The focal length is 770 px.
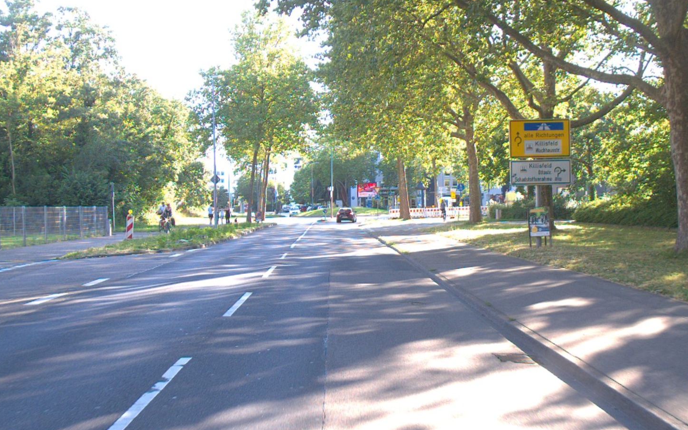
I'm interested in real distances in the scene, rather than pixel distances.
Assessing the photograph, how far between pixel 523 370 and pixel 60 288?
11.1 metres

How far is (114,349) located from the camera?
8.17 meters

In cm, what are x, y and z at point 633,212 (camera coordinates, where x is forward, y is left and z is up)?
(4019, -1524, 13)

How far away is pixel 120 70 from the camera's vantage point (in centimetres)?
6959

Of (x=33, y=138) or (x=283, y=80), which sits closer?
(x=33, y=138)

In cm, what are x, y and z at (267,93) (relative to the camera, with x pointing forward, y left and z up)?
(6788, 675, 1024)

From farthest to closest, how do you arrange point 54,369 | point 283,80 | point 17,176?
point 283,80
point 17,176
point 54,369

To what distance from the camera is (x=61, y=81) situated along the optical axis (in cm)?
5617

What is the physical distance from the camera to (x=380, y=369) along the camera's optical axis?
716cm

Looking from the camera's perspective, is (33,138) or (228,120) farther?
(228,120)

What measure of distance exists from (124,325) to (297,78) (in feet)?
183

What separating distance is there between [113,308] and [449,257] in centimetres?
1287

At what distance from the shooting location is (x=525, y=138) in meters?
23.9

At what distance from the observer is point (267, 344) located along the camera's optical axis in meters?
8.34

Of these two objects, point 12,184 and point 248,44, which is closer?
point 12,184

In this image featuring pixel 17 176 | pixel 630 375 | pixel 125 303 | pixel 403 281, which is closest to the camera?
pixel 630 375

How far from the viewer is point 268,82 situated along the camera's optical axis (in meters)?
60.6

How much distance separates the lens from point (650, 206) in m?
38.8

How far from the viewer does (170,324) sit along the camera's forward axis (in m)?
9.83

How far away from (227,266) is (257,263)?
0.96m

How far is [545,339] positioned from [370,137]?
136 feet

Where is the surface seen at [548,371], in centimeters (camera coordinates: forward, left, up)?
(731, -195, -143)

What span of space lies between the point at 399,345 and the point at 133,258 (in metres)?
17.4
